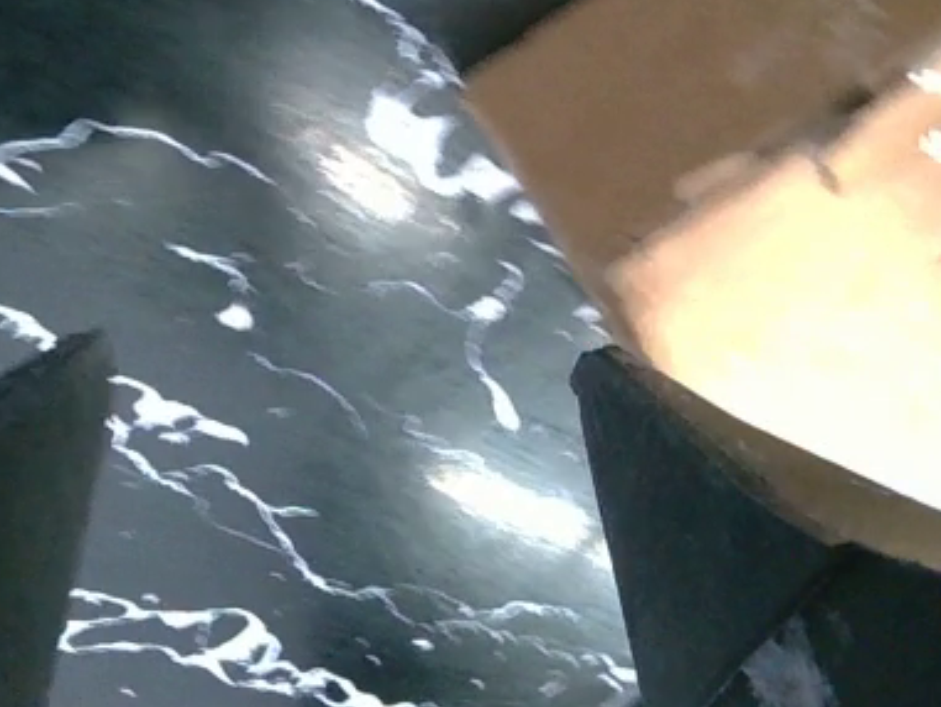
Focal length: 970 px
the box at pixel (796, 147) forward offset from fingertips along the tool axis: 1.0 centimeters
required lateral move for the box: right
